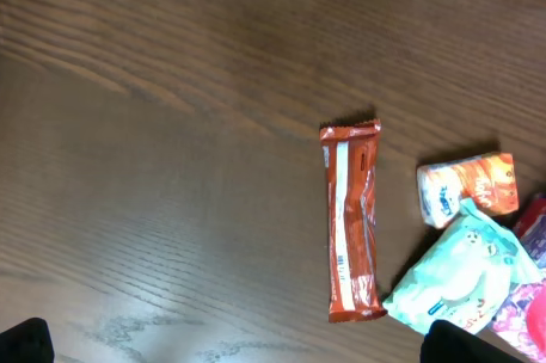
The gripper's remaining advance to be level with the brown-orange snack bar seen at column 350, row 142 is 0.255 m.
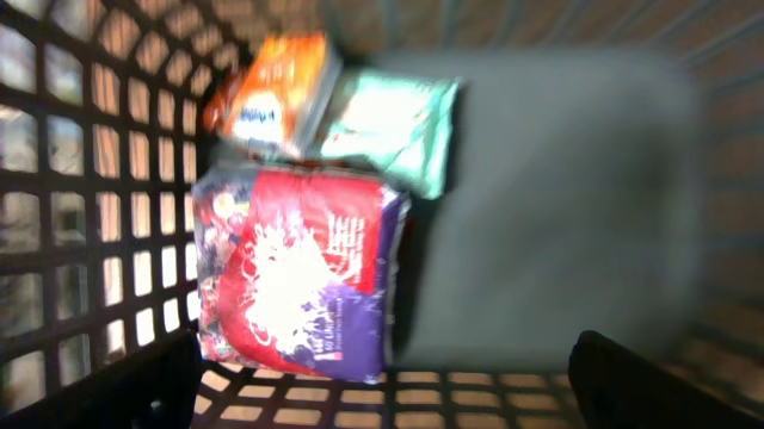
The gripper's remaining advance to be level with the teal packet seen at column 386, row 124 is 0.194 m.
